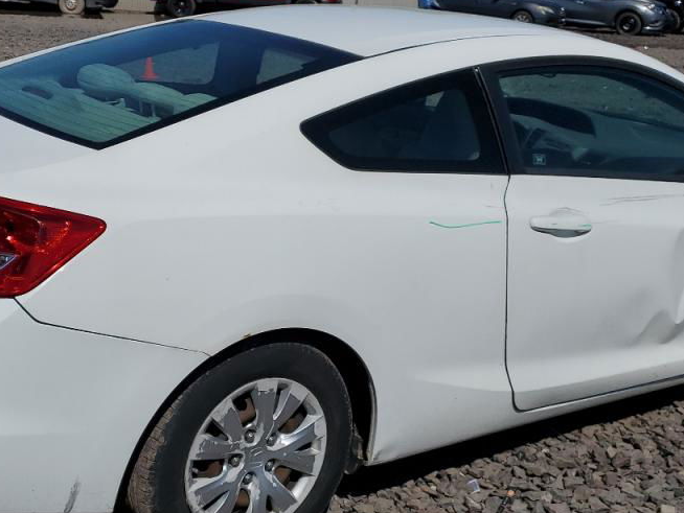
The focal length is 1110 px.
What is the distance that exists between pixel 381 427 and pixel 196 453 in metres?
0.62

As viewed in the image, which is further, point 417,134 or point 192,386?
point 417,134

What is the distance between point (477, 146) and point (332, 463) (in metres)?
1.06

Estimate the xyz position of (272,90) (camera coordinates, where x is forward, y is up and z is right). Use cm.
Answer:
(312, 47, -20)

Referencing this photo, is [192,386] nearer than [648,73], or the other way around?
[192,386]

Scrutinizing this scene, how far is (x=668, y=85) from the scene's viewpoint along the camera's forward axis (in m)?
4.07

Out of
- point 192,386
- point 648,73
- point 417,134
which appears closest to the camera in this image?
point 192,386

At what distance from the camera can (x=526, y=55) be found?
3635 millimetres

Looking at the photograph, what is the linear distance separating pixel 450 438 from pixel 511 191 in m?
0.79

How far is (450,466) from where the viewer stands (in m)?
3.94

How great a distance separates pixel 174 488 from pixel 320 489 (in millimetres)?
499

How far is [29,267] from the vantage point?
102 inches

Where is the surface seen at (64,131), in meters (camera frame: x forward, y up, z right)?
(3.04, 0.35, -0.77)

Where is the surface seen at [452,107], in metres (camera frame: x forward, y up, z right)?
(3.41, 0.46, 0.34)

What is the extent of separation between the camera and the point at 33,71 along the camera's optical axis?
12.3 ft

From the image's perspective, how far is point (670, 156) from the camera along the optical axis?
4036mm

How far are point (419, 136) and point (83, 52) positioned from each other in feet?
4.41

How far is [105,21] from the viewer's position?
2882 cm

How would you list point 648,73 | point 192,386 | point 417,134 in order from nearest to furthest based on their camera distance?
point 192,386 < point 417,134 < point 648,73

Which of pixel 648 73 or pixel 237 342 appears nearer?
pixel 237 342

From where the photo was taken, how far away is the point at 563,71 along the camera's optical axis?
3731 mm

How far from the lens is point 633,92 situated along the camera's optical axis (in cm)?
410

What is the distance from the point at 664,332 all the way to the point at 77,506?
7.21 feet
